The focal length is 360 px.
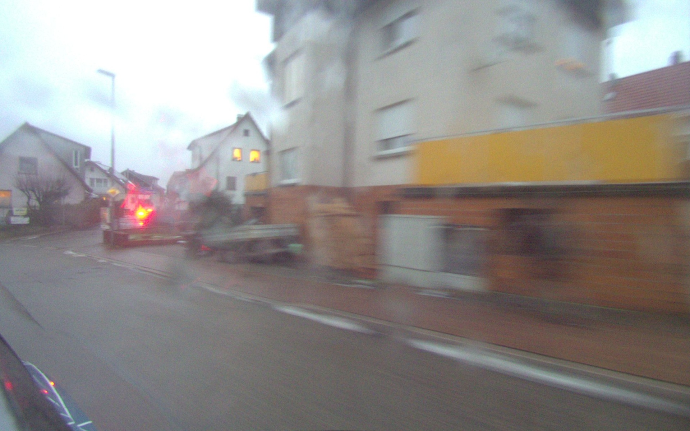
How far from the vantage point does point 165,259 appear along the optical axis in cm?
1259

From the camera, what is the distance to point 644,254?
4857 mm

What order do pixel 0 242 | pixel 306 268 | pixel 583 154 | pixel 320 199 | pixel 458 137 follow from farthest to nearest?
pixel 0 242, pixel 320 199, pixel 306 268, pixel 458 137, pixel 583 154

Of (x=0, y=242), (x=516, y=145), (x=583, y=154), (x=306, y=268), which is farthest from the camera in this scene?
(x=0, y=242)

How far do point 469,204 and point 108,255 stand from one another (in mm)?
14571

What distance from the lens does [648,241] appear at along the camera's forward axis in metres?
4.83

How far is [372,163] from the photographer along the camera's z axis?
10.6 m

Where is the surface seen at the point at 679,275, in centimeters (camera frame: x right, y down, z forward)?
(438, 77, 462)

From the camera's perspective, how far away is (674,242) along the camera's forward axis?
184 inches

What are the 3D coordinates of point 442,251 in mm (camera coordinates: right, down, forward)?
(1850, 643, 6433)

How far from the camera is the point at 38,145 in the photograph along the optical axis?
29.9m

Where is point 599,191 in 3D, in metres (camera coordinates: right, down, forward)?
(3.75, -0.32, 5.16)

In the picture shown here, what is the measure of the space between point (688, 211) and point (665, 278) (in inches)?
34.9

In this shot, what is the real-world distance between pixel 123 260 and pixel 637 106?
1439 centimetres

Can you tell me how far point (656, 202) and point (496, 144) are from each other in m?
2.38

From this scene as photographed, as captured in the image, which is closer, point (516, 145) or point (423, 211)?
point (516, 145)

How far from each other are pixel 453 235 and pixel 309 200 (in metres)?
5.53

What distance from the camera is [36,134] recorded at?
1155 inches

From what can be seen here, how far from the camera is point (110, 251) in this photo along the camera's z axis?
16067 millimetres

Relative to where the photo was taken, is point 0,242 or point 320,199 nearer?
point 320,199

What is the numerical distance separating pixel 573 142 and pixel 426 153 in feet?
8.36

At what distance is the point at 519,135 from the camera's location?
611 centimetres

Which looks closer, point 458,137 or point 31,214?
point 458,137
